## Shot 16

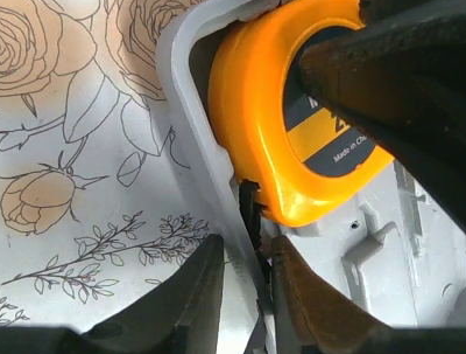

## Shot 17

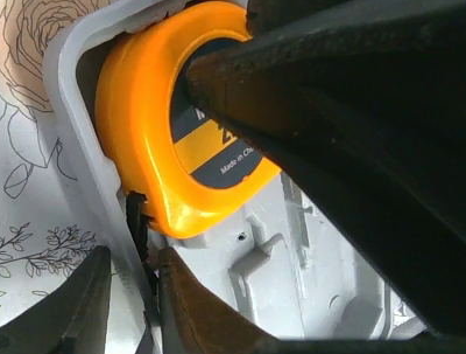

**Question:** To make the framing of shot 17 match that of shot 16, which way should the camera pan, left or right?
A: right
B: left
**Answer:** B

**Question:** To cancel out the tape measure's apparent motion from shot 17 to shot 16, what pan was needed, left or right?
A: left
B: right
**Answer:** B

